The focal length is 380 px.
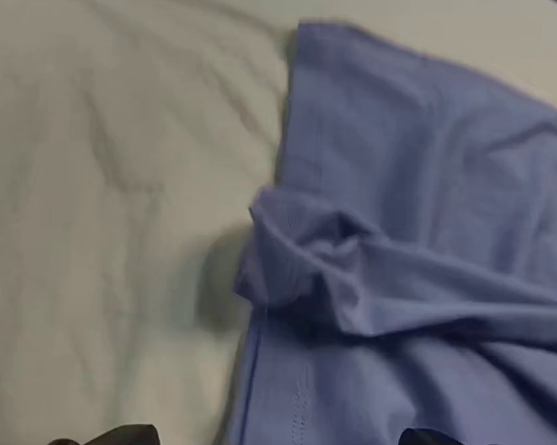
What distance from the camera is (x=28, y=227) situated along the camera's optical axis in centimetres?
15.4

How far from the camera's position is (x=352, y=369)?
0.480 feet

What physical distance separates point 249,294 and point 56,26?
0.993 feet

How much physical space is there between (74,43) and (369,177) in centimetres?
24.6

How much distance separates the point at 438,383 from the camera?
14.6 centimetres

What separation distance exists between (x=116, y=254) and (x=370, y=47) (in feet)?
0.740

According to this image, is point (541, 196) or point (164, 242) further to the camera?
point (541, 196)

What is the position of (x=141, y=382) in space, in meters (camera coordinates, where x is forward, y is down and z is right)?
(0.128, 0.059, -0.052)

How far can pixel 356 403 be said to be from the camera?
13.6 cm

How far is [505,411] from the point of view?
144 millimetres

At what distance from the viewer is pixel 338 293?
0.150m

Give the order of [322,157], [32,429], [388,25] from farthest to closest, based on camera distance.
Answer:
[388,25] > [322,157] > [32,429]

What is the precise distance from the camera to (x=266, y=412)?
5.04 inches

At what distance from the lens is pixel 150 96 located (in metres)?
0.220

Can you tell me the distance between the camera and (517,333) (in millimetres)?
163

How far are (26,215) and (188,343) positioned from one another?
0.102 metres

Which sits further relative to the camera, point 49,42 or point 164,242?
point 49,42

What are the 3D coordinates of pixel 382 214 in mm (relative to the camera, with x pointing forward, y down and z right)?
(196, -5, 55)

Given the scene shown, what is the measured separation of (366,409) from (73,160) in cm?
18.6

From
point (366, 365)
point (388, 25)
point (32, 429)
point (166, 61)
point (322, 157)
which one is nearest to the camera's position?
point (32, 429)

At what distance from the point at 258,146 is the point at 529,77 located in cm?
32.1

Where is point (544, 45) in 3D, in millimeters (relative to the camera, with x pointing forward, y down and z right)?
(404, -256, 359)

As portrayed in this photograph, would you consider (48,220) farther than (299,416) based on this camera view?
Yes
